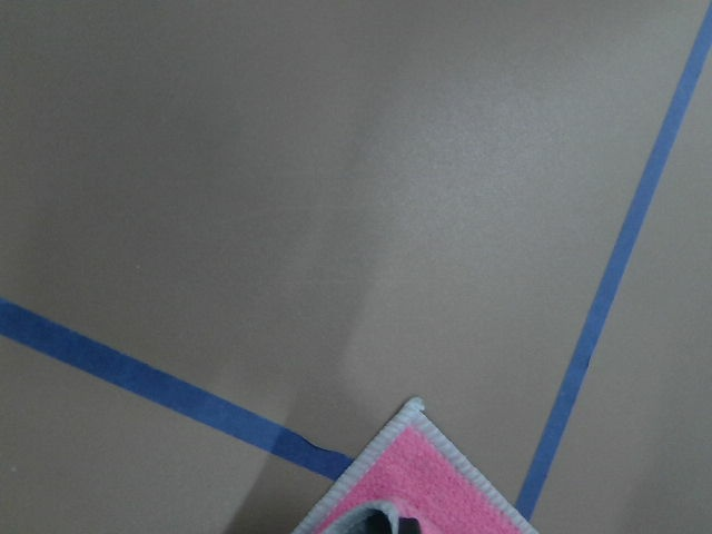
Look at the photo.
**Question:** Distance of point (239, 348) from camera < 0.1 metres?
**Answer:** no

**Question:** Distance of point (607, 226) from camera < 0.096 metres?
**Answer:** no

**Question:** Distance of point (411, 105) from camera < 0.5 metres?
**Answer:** yes

